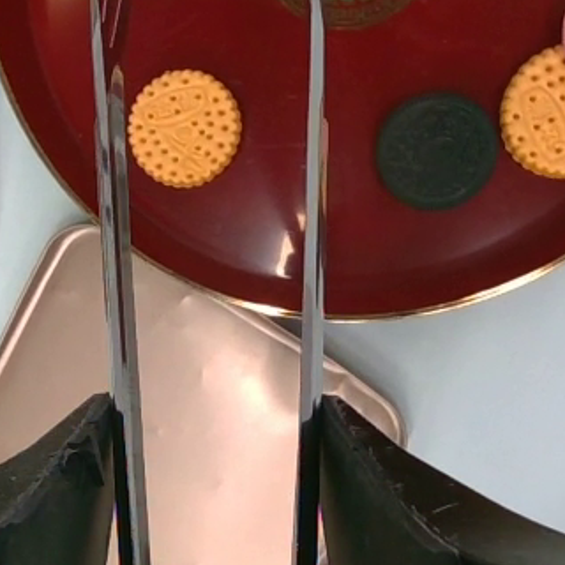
Should the hand be moved left or right to match up with the dark-red plate at (444, 237)?
right
what depth is the dark-red plate at (444, 237) at
28.0 centimetres
